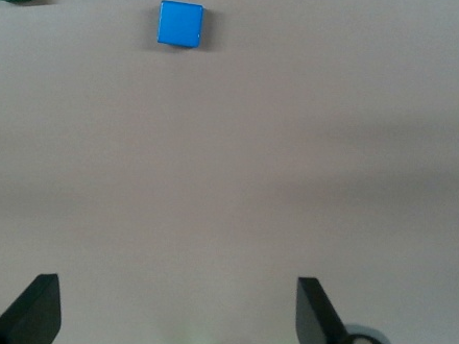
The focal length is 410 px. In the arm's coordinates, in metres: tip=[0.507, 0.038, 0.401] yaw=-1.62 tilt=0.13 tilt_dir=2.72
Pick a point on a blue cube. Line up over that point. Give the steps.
Blue cube: pixel (180, 24)
Going straight down, the gripper lands at: (212, 113)
Offset right in the image ≈ -0.035 m
Offset up in the image ≈ 0.117 m
Image right, in the arm's axes = (cos(yaw), sin(yaw)) = (cos(-1.62), sin(-1.62)) = (-0.049, -0.999)
Image up, in the arm's axes = (-sin(yaw), cos(yaw)) = (0.999, -0.049)
Move = offset right × image right + offset up × image up = -0.035 × (-0.049, -0.999) + 0.117 × (0.999, -0.049) = (0.119, 0.029) m
New position = tip + move = (0.507, 0.038) + (0.119, 0.029) = (0.626, 0.067) m
Distance to move = √(0.119² + 0.029²) = 0.122 m
Lined up already (within 0.02 m)? 0.122 ≥ 0.02, so no
